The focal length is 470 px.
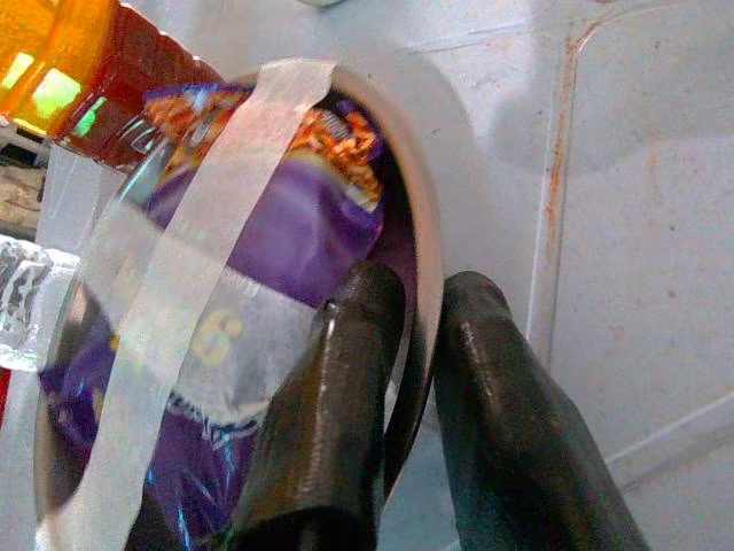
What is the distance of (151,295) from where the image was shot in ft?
0.414

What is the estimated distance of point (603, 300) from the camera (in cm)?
9.7

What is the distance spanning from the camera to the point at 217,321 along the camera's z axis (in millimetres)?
110

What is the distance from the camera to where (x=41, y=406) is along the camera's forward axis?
164mm

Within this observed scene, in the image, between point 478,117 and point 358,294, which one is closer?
point 358,294

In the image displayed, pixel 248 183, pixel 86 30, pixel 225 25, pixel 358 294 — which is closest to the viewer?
pixel 358 294

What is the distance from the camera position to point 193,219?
127 millimetres

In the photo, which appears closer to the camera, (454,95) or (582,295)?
(582,295)

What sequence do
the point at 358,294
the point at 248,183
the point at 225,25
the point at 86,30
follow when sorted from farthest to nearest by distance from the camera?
1. the point at 225,25
2. the point at 86,30
3. the point at 248,183
4. the point at 358,294

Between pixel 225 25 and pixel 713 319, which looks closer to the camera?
pixel 713 319

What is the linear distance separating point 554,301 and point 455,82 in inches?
2.94

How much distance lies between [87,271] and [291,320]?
0.099 m

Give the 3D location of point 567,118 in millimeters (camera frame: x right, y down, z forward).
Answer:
(49, -37, 114)

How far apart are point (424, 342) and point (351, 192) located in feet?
0.148

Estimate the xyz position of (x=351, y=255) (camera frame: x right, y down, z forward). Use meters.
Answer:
(-0.004, -0.003, 0.107)

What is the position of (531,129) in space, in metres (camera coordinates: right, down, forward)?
(0.042, -0.036, 0.119)

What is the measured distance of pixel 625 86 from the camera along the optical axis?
108 mm

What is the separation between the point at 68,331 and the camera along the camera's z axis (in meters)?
0.170

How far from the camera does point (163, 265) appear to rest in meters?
0.127

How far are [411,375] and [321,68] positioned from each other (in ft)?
0.294

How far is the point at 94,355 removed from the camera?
0.458 feet

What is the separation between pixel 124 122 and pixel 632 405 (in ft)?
0.640
